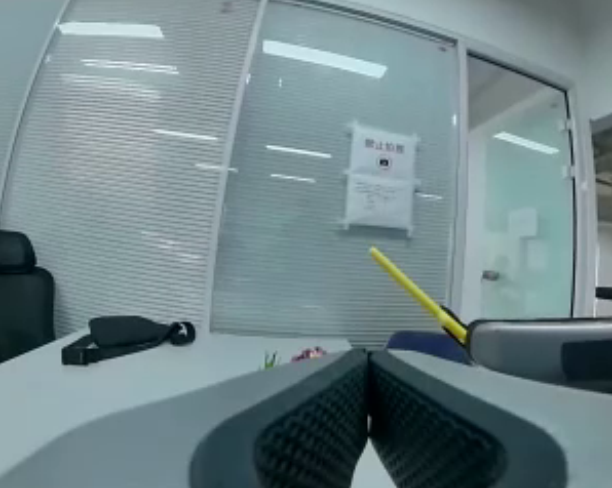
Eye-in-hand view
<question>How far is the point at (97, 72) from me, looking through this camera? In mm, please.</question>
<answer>1212</answer>
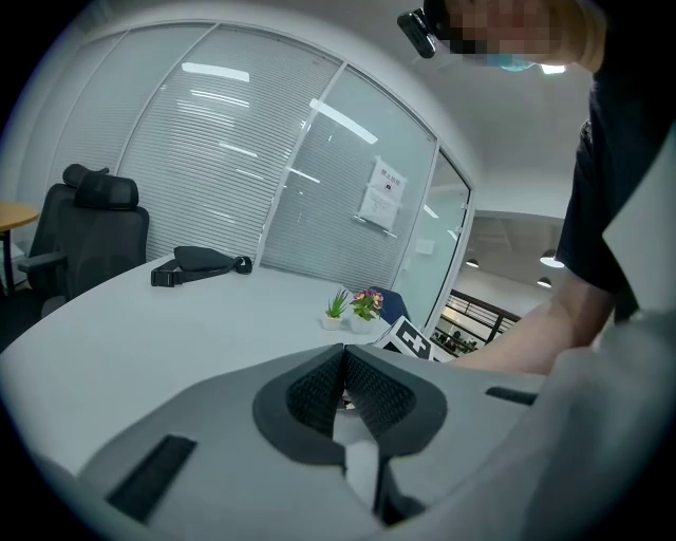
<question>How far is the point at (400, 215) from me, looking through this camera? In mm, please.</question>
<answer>1203</answer>
